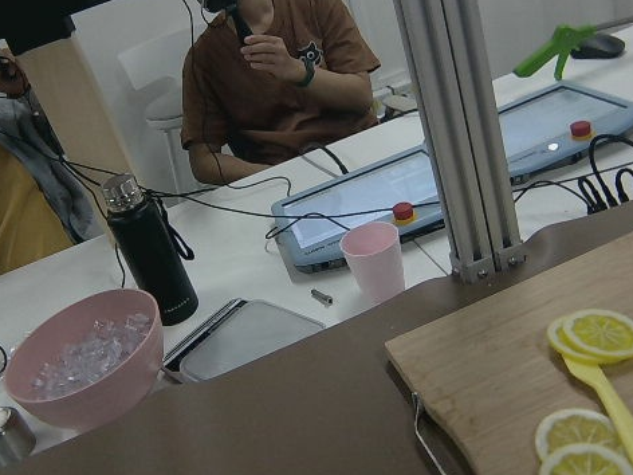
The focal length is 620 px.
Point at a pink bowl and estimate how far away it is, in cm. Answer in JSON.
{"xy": [103, 400], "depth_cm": 67.0}
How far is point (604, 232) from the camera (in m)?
0.61
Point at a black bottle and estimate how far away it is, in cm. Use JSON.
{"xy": [136, 222], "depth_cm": 83.8}
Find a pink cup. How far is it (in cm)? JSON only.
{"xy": [372, 244], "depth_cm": 82.2}
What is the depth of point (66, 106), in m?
1.08
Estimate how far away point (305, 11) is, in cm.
154.3
